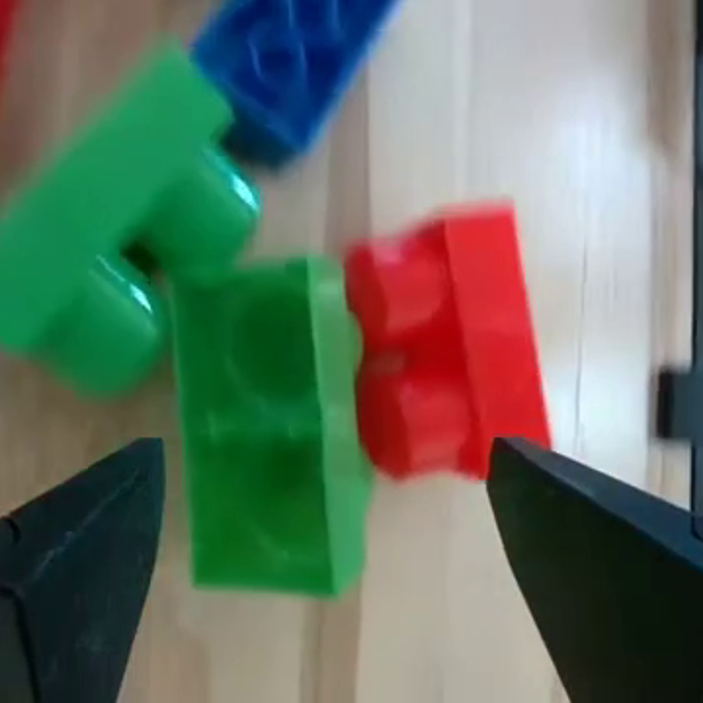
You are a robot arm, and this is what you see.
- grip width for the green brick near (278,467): 3.4cm
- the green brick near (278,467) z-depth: 11.8cm
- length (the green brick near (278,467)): 6.1cm
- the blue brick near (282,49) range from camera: 14.2cm
